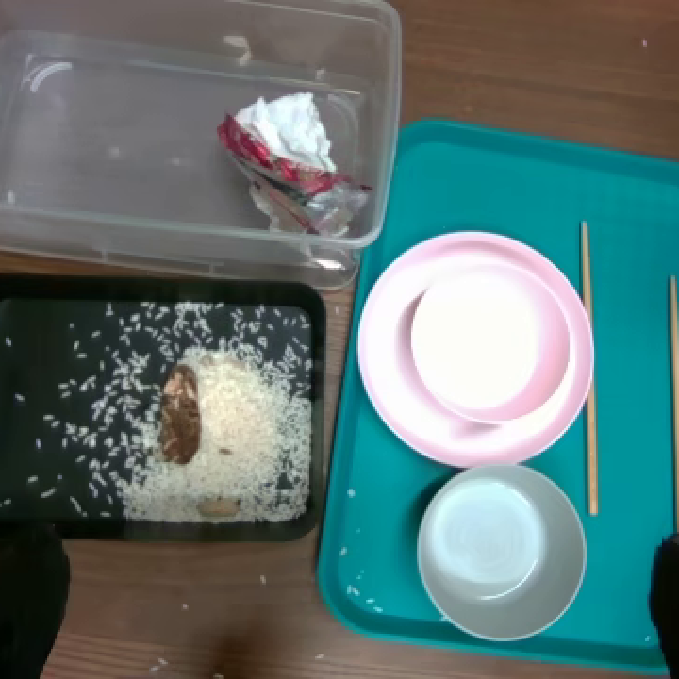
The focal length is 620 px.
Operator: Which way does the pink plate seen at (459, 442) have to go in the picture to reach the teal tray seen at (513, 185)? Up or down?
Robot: up
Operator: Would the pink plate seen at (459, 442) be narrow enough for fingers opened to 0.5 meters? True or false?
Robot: true
